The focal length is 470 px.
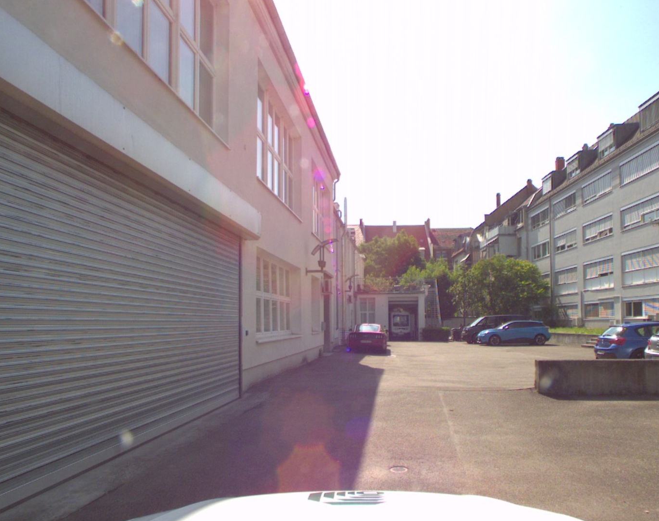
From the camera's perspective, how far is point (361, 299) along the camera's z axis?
39.1 metres

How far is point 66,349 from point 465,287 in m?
42.3

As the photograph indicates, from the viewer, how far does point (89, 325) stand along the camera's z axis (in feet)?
16.2

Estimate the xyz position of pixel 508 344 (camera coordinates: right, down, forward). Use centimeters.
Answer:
(1055, 498, 2702)

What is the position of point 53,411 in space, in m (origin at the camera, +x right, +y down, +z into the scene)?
(-2.54, 1.39, 4.26)

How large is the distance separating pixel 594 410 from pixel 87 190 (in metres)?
7.58

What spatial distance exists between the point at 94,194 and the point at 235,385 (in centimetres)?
502

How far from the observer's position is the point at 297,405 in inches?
316

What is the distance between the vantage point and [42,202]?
4356 millimetres

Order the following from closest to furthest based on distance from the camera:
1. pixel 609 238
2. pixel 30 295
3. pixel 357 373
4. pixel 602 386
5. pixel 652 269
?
pixel 30 295
pixel 602 386
pixel 357 373
pixel 652 269
pixel 609 238

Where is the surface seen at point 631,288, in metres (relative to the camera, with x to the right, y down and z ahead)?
(20.07, 1.93, 30.64)

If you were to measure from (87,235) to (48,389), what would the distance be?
159 centimetres

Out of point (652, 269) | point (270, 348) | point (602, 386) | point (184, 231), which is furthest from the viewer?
point (652, 269)

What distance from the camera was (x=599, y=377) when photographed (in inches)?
343

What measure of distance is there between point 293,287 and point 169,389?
9024 millimetres

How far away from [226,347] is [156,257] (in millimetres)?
2993

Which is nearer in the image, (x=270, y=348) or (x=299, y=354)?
(x=270, y=348)

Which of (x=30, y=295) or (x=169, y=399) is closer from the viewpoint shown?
(x=30, y=295)

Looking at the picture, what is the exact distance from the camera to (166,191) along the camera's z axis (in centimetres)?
636

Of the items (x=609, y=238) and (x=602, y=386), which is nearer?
(x=602, y=386)

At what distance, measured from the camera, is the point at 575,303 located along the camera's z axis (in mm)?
38392

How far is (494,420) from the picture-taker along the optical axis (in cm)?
660

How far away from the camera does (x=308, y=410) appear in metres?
7.63
